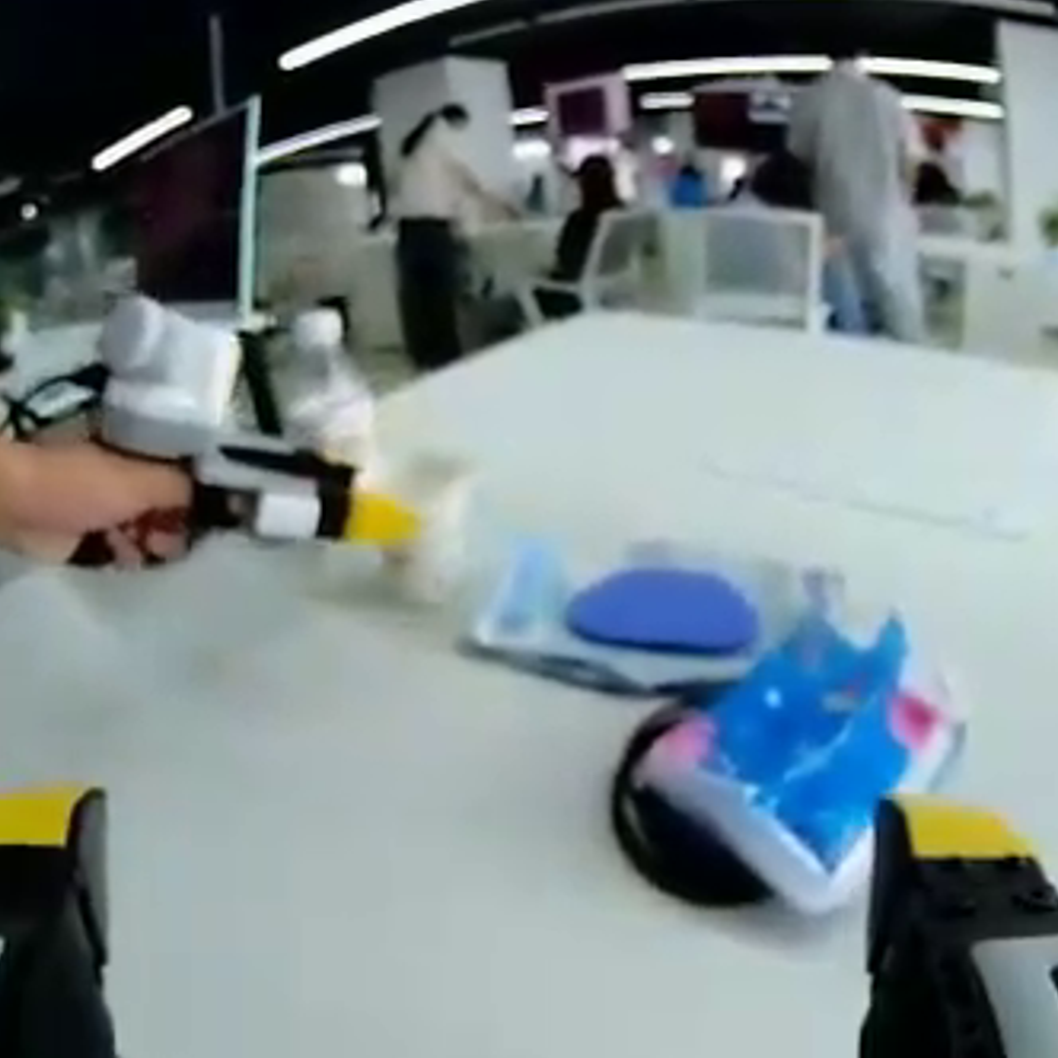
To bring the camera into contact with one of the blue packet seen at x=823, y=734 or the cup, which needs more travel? the cup
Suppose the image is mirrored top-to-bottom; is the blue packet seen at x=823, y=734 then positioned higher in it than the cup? yes
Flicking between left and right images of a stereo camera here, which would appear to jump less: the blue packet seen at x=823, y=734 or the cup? the cup
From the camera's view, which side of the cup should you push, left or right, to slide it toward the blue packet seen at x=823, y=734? left
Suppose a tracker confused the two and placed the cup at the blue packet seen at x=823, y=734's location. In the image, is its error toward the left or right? right
